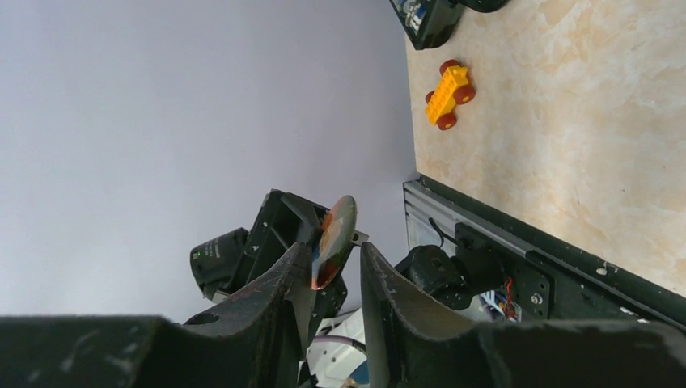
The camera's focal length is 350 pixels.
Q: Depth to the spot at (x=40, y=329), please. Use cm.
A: 3.2 centimeters
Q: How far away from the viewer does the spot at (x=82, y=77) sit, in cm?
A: 55.9 centimeters
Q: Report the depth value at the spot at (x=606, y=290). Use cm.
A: 36.4 centimeters
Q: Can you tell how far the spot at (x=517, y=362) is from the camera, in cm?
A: 3.1 centimeters
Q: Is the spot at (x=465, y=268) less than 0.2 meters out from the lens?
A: no
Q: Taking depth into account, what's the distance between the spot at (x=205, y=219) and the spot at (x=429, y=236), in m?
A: 0.446 meters
